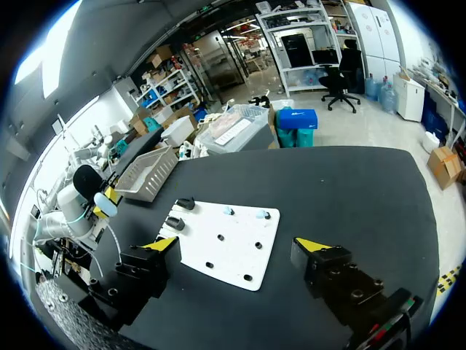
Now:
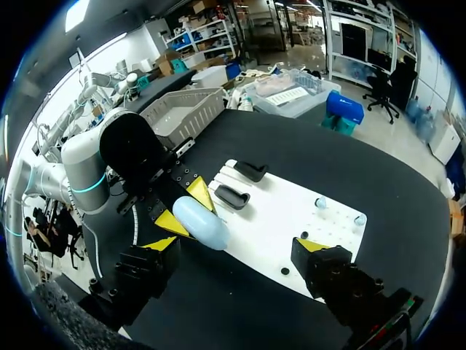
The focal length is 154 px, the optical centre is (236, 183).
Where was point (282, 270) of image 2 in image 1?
[207, 264]
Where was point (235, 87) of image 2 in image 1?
[196, 136]
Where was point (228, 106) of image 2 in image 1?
[191, 156]
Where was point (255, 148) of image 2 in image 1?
[194, 186]
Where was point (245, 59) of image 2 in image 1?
[208, 102]
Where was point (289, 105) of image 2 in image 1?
[234, 140]
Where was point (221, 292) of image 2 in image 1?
[177, 288]
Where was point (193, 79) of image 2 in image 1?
[163, 136]
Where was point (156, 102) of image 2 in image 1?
[131, 165]
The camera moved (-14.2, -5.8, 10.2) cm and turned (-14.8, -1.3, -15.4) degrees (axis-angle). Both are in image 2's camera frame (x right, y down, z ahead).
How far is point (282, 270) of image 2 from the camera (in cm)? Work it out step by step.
Match in image 1: (207, 264)
Lens distortion: too large to triangulate
Estimated depth ≈ 18.4 cm
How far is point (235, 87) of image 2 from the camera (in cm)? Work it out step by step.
Match in image 1: (196, 136)
Lens distortion: too large to triangulate
Estimated depth ≈ 95.7 cm
